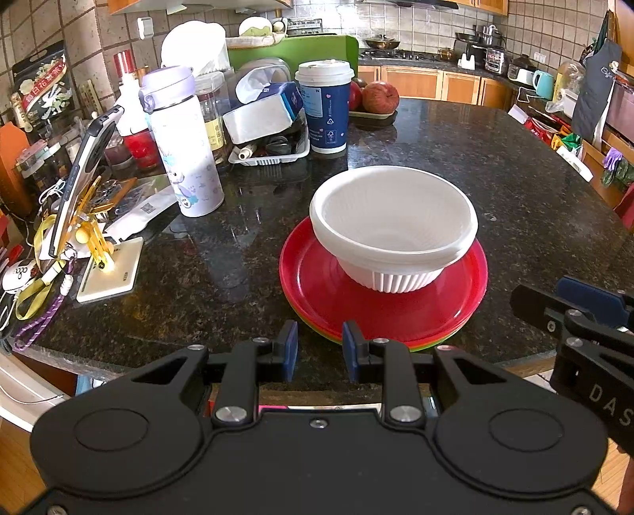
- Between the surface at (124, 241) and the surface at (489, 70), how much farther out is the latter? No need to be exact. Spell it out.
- one hundred seventy-four centimetres
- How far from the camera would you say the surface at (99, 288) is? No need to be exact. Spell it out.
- twenty-eight centimetres
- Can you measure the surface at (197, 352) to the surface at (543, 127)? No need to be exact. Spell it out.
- two hundred fifty-three centimetres
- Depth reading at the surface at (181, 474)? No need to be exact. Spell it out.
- four centimetres
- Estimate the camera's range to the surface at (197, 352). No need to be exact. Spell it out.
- nine centimetres
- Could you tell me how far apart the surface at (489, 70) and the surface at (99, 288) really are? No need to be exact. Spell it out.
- three hundred twenty-one centimetres
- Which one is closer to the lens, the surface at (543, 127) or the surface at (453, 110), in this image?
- the surface at (453, 110)
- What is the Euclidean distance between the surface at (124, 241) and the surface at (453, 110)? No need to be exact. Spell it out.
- seventy-nine centimetres
